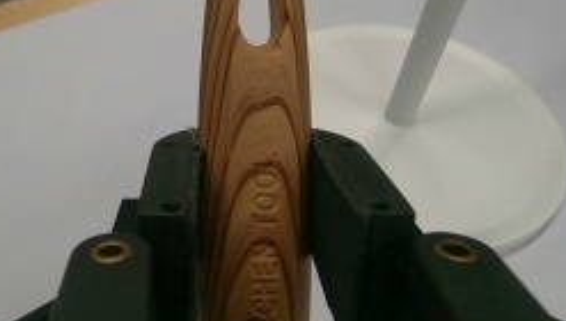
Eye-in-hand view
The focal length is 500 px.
Please tell me the depth of the spot at pixel (276,99) as seen from the camera. Use inches.
Answer: 3.8 inches
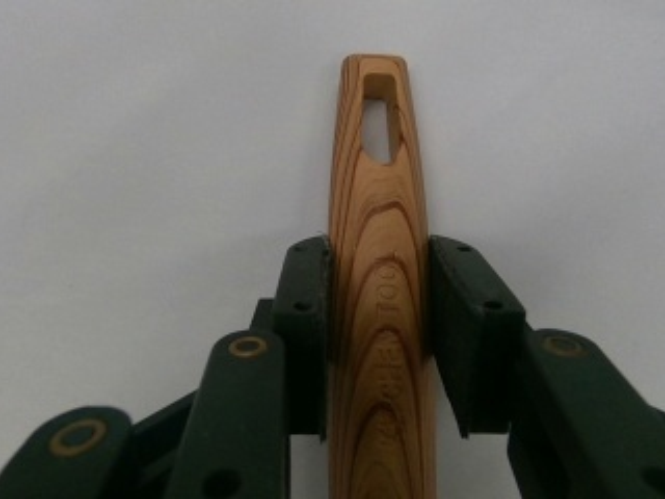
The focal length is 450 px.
Please tell me the depth of the spot at pixel (206,82) as seen from the camera. Use inches.
Answer: 4.5 inches
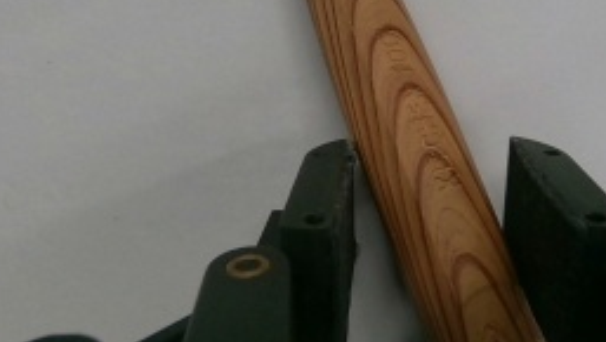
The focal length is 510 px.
Please tell me the depth of the spot at pixel (133,17) as seen from the camera. Use inches.
Answer: 4.9 inches
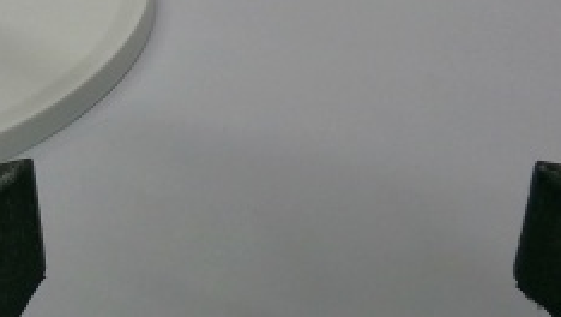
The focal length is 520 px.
Please tell me the depth of the spot at pixel (456,27) as seen from the camera. Use inches.
Answer: 9.1 inches
